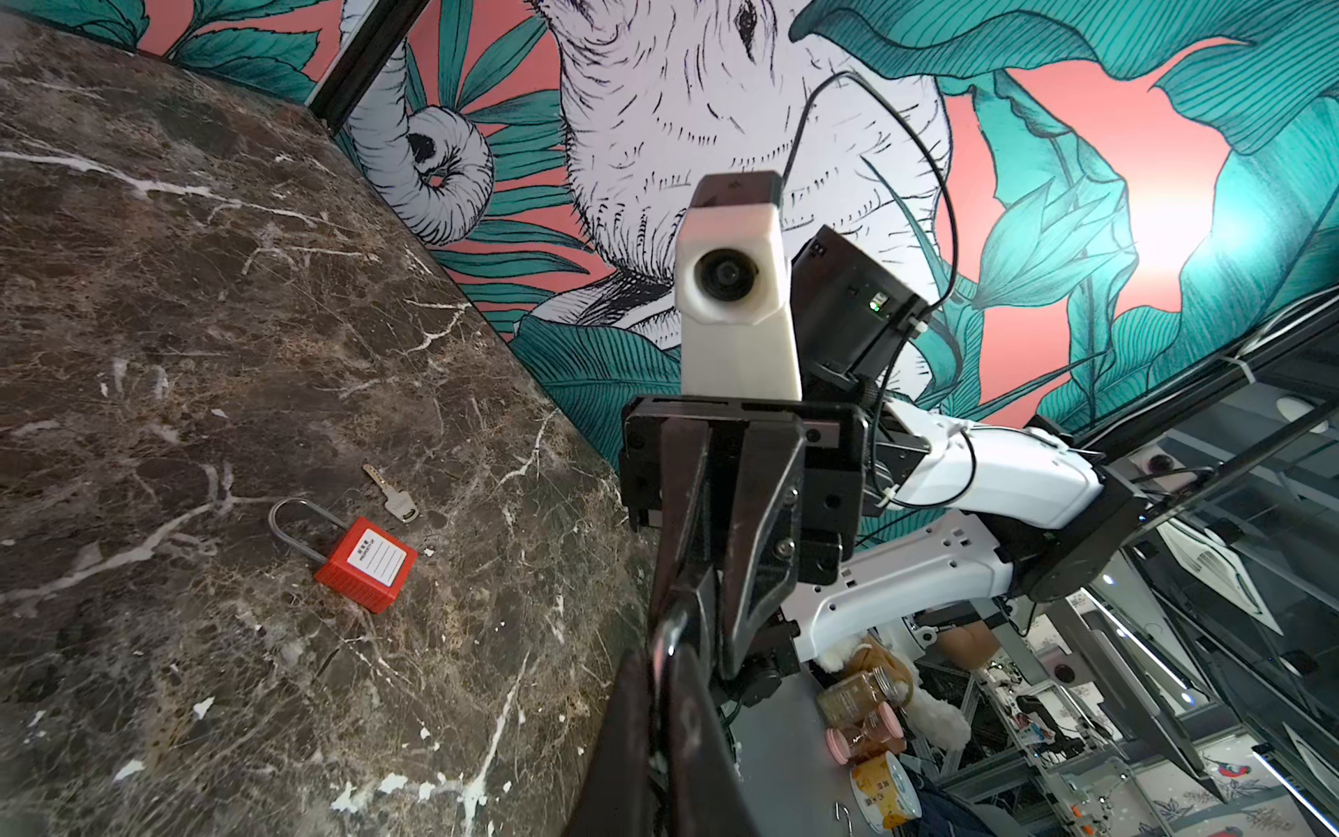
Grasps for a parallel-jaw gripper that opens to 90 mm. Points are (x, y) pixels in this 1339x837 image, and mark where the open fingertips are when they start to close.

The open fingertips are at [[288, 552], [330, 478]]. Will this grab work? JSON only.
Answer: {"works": false, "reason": "blocked"}

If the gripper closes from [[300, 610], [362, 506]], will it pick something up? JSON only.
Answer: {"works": true}

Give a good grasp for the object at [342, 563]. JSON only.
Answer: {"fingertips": [[308, 610], [377, 518]]}

